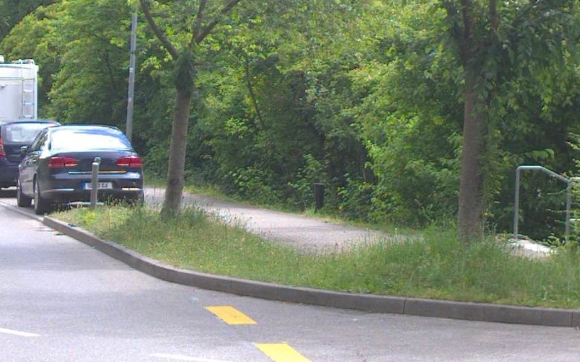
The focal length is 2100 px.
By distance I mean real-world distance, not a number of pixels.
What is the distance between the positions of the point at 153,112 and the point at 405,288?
3454 centimetres

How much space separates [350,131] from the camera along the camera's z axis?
35055 millimetres

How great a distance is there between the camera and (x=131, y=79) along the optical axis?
5570cm

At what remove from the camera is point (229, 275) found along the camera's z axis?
66.3 feet

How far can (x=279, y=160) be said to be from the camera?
43.2 meters

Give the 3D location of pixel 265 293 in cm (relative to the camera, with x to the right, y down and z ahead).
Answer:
(-22, 103, 1929)

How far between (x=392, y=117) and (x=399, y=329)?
16.5 metres

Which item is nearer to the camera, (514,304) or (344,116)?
(514,304)

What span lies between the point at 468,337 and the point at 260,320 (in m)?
1.98

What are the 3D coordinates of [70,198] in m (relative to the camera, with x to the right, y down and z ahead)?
(-3.58, 0.29, 34.14)

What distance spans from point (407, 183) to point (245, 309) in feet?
40.6

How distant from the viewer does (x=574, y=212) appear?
1116 inches

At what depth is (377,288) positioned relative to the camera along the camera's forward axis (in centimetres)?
1861

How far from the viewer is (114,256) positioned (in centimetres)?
2475

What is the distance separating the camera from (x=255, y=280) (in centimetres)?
1976

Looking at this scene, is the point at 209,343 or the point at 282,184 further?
the point at 282,184

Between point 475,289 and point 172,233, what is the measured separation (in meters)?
8.31

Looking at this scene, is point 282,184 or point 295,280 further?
point 282,184

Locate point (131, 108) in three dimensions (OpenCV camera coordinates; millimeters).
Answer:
(-4282, -1946, 56738)

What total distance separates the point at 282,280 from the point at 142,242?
5717 millimetres

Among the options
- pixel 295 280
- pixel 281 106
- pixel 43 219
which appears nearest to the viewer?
pixel 295 280

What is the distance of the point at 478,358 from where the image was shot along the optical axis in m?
14.8

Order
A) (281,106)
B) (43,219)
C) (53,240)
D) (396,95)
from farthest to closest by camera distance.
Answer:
1. (281,106)
2. (43,219)
3. (396,95)
4. (53,240)
